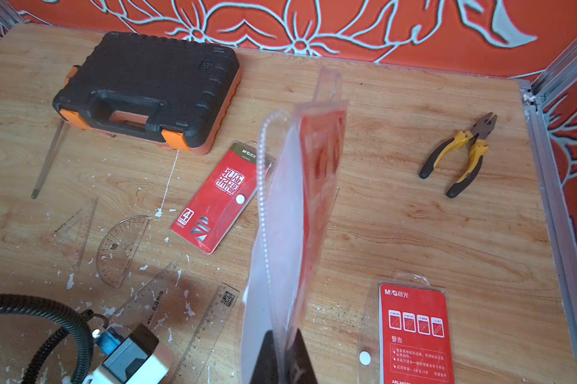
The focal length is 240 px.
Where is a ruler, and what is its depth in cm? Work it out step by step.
Position in the image: (188, 370)
Edge pixels: (184, 351), (207, 362)
Size in the image = sqrt((207 - 184)^2 + (362 - 351)^2) = 25 px
Actual size: about 3.1 cm
Distance from the camera = focal length * actual size / size in the image = 240 * 3.1 / 25 = 29.8 cm
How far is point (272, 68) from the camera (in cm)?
47.6
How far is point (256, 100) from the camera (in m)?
0.443
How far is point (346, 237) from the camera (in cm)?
33.1
